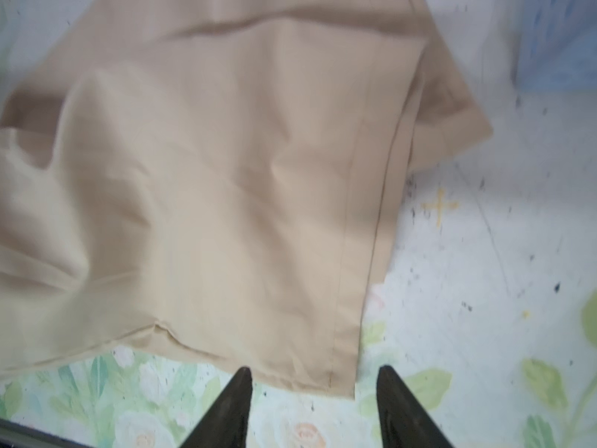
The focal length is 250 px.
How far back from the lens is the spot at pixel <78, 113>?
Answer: About 17.0 cm
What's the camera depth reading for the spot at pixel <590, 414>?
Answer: About 16.0 cm
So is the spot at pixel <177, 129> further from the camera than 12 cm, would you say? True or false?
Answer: True
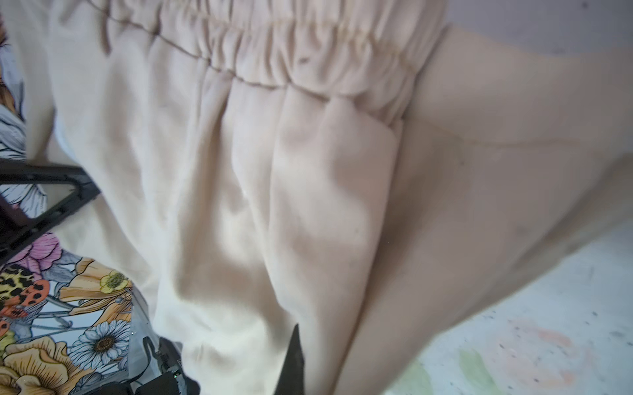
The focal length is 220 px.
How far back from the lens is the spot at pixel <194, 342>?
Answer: About 13.0 cm
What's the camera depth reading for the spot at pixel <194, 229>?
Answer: About 10.2 cm
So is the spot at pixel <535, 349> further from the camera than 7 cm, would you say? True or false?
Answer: True
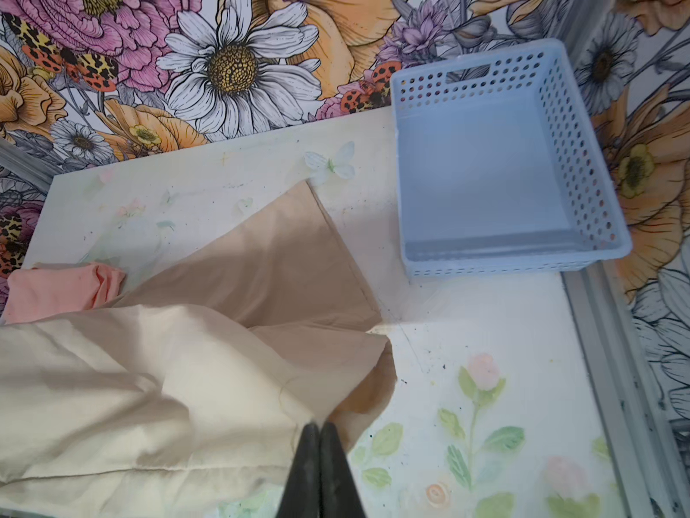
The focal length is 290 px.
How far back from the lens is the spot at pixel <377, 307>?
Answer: About 46.1 cm
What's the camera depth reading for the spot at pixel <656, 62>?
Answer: About 40.2 cm
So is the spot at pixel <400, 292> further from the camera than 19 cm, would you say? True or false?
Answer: True
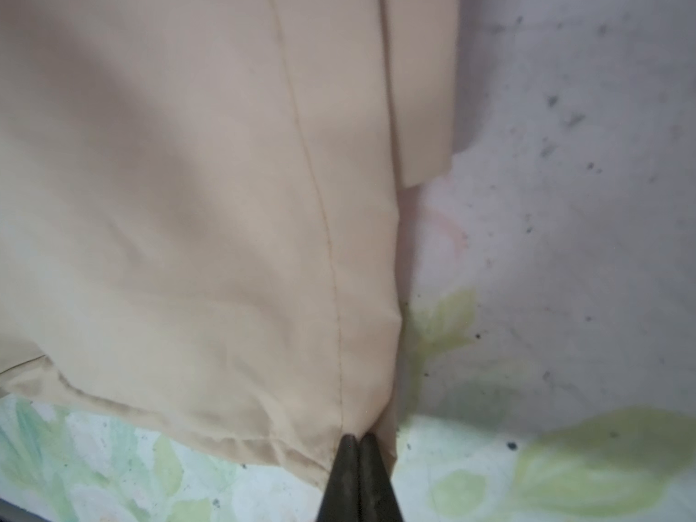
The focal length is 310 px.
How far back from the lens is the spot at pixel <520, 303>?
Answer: About 8.2 cm
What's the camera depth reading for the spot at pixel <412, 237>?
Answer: About 8.8 cm
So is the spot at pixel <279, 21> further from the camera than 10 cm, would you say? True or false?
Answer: False
